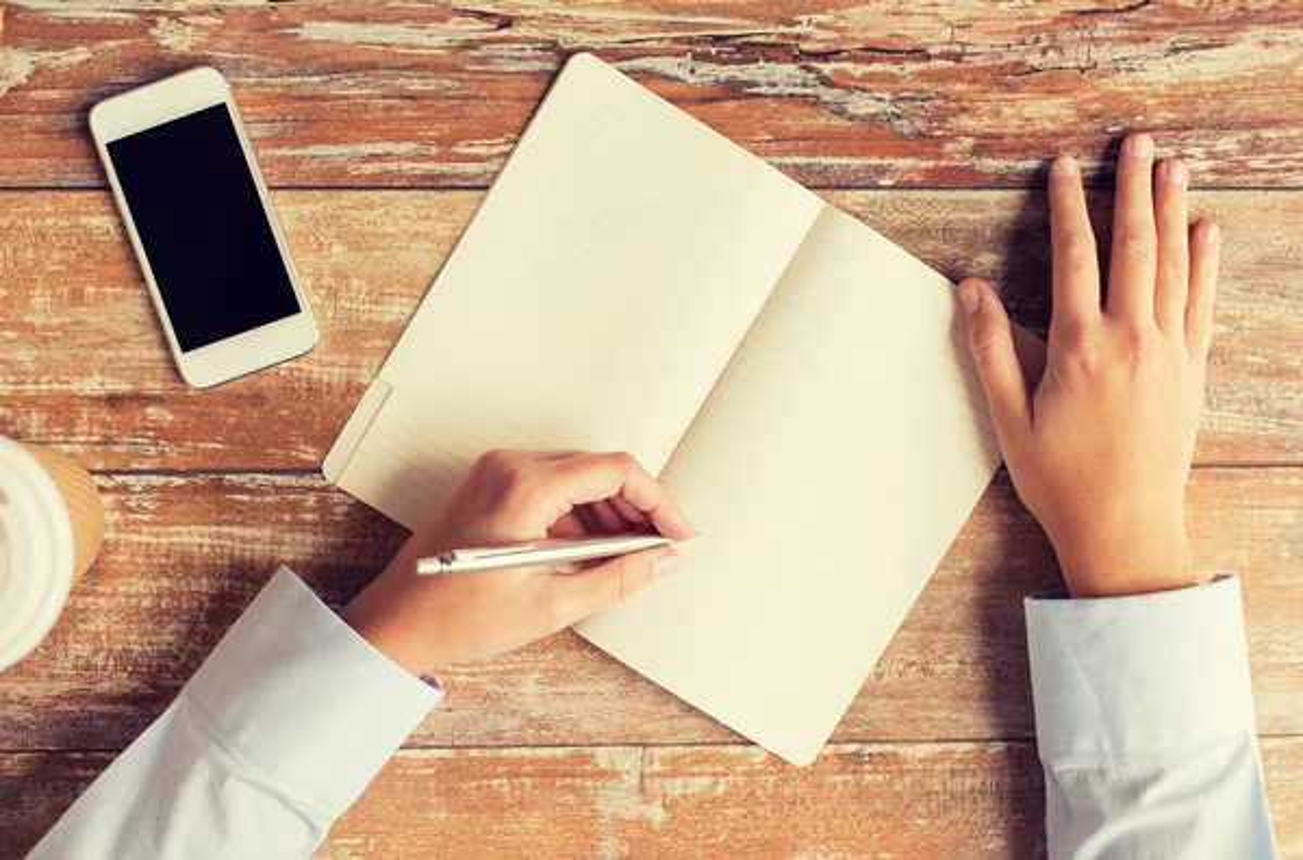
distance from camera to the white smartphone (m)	0.76
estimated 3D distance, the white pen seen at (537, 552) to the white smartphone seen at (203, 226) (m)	0.20
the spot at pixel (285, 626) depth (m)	0.74
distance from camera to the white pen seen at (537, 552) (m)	0.70
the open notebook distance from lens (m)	0.78
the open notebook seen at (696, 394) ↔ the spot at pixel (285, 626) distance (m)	0.20
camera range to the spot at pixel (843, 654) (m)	0.78
